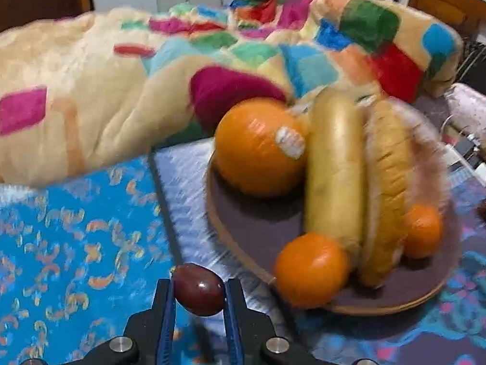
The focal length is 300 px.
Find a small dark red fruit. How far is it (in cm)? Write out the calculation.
Position in the image: (198, 289)
Edges: (198, 265), (198, 315)
Apparent span = 315 − 265 = 50 px
Physical span ≈ 2.1 cm
Distance from the camera = focal length × physical span ÷ apparent span = 300 × 2.1 ÷ 50 = 12.6 cm
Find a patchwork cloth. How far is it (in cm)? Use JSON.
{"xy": [48, 101], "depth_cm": 38.1}
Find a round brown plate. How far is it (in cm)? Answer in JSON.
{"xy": [254, 227], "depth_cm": 18.1}
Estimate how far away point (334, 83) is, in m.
0.465
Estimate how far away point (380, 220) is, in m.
0.119
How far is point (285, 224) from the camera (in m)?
0.185
